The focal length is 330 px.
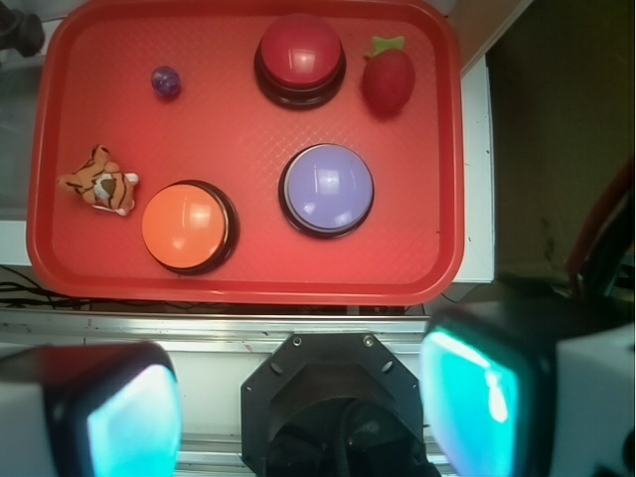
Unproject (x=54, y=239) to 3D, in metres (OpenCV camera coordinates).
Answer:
(-0.231, -0.003, 0.292)

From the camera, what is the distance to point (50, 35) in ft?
1.029

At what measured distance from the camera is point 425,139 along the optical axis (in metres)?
0.307

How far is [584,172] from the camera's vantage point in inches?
10.12

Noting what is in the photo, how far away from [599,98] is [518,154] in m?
0.087

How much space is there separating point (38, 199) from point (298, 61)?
0.266m

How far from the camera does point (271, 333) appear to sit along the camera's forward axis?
0.278m

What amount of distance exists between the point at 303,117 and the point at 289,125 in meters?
0.015

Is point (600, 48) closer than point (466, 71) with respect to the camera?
Yes

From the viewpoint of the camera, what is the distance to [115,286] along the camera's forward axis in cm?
28.1

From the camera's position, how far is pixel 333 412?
202 mm

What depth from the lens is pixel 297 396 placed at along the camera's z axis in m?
0.221

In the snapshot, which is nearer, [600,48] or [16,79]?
[600,48]

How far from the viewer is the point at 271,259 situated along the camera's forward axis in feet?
0.967

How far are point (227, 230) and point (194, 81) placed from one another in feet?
0.498

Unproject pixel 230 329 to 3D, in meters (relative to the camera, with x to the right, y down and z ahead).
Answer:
(-0.062, 0.074, 0.280)

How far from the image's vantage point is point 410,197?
0.994 ft

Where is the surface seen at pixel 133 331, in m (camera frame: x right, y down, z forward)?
(-0.149, 0.078, 0.285)

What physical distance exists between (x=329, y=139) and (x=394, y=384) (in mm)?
218

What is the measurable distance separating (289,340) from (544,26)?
363 millimetres
